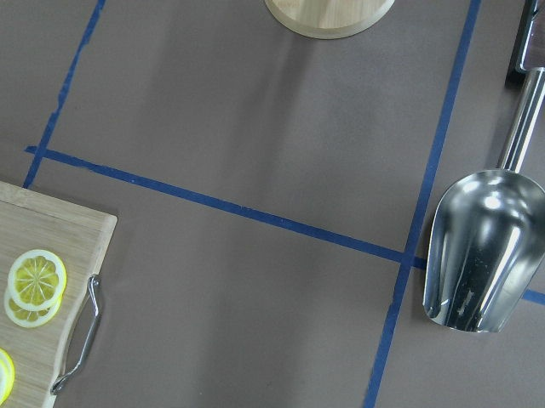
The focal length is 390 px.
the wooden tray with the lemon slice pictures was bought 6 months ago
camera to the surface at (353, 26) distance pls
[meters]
~0.410 m

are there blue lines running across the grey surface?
yes, there are

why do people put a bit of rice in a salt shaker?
the rice soaks up moisture so the salt doesn't clump.

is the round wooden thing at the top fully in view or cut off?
cut off by the top edge

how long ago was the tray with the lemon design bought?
it was bought 6 months ago.

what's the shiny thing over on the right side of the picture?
a metal scoop

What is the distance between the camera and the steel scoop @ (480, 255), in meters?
~0.341 m

